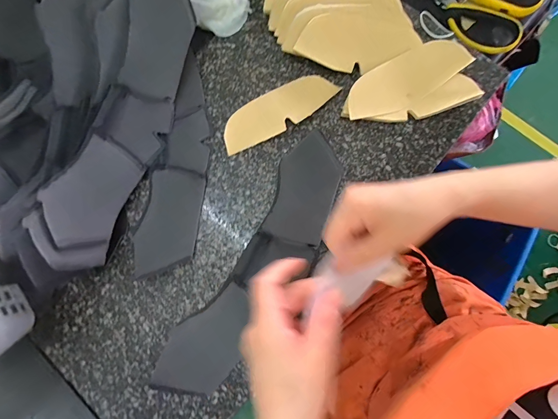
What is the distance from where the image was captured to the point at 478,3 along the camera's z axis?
0.42 metres

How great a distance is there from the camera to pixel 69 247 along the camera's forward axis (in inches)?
11.32

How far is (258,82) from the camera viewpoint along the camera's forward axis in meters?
0.41

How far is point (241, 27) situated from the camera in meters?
0.42

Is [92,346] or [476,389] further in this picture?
[92,346]

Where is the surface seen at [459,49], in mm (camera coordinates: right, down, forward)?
(224, -198, 369)

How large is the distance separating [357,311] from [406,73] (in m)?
0.32

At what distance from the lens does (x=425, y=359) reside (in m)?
0.29

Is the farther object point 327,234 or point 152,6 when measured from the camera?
point 152,6

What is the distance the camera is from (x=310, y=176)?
1.206ft

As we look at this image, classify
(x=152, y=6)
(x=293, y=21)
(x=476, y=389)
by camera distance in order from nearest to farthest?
(x=476, y=389) < (x=152, y=6) < (x=293, y=21)

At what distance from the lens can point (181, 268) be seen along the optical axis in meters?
0.36

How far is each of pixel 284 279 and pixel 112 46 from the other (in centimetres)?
31.3

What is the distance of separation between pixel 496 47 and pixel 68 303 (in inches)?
25.30

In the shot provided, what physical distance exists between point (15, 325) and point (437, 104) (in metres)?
0.53

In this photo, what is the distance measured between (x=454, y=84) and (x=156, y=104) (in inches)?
14.93

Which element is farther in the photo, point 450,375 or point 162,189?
point 162,189

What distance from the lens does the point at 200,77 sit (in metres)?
0.41

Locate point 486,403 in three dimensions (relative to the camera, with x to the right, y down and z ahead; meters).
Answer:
(0.137, 0.128, 0.197)

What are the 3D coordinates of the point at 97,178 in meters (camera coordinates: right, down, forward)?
(-0.205, -0.034, 0.337)

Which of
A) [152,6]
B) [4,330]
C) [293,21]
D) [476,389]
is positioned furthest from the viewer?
[293,21]

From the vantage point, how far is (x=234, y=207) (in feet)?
1.22

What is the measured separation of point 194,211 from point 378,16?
1.109 ft
